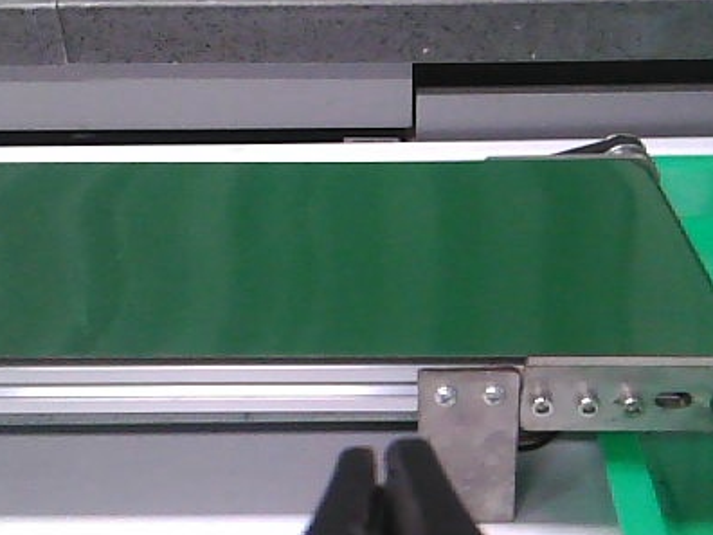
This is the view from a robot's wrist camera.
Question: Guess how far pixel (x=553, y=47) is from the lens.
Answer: 54.5 cm.

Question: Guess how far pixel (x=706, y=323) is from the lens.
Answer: 29.5 cm.

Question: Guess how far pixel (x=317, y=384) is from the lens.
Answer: 28.9 cm.

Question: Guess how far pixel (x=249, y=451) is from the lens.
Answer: 35.2 cm.

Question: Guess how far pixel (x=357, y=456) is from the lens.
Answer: 10.8 cm.

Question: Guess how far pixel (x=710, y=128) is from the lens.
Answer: 58.9 cm.

